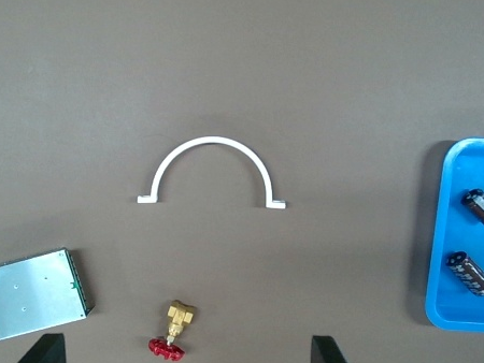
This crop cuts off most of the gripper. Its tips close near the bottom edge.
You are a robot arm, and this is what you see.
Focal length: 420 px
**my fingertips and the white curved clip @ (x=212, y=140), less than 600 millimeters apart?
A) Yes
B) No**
A) Yes

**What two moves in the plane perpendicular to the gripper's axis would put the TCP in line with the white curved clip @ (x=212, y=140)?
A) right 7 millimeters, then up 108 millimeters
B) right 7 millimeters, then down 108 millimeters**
A) right 7 millimeters, then up 108 millimeters

